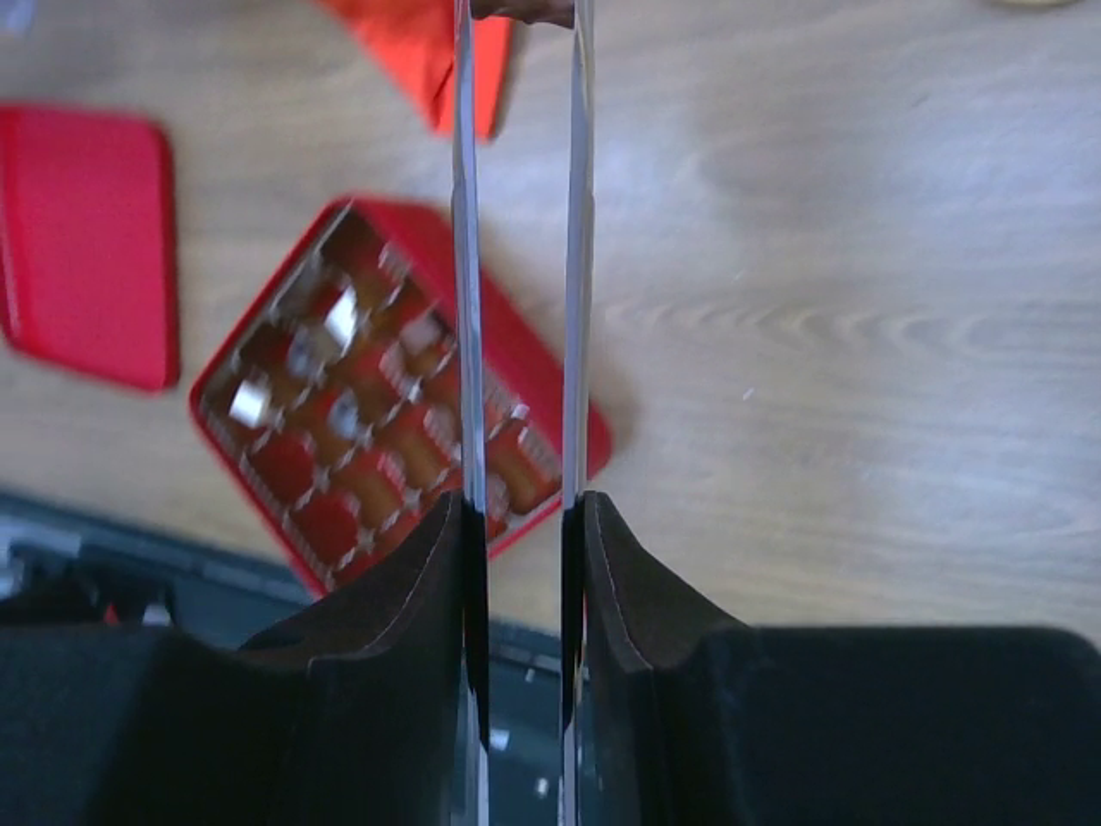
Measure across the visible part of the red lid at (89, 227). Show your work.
True size ≈ 18.3 cm
Edge pixels: (89, 114), (89, 372)
Apparent size = 372 - 114 = 258 px
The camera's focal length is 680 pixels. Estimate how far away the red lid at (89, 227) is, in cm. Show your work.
Distance = focal length × true size / apparent size = 680 × 18.3 / 258 = 48.2 cm
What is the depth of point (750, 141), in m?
0.30
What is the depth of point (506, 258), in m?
0.35
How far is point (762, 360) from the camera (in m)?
0.32
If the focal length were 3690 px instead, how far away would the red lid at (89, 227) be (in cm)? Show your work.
Distance = focal length × true size / apparent size = 3690 × 18.3 / 258 = 261.7 cm
